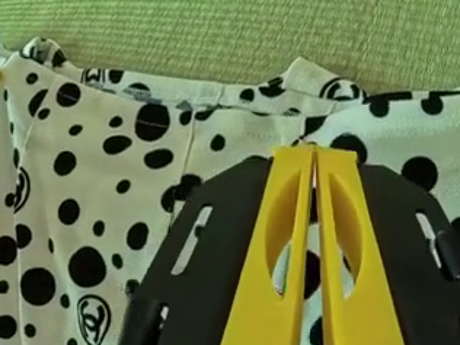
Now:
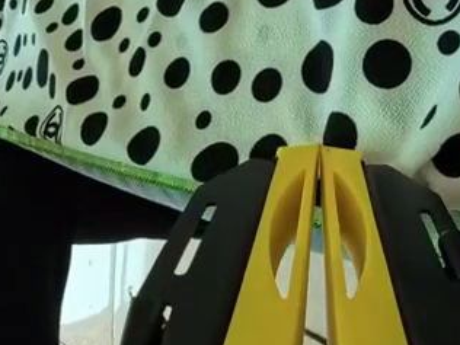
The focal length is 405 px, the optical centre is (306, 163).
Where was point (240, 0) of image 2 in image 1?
out of view
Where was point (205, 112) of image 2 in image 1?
out of view
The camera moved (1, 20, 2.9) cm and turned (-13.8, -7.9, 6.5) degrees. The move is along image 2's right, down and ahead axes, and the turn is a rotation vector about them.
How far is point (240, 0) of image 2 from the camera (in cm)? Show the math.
Same point in image 1: out of view, so can't triangulate
Estimated depth ≈ 22.7 cm
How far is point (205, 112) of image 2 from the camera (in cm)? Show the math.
Same point in image 1: out of view, so can't triangulate
Estimated depth ≈ 22.9 cm
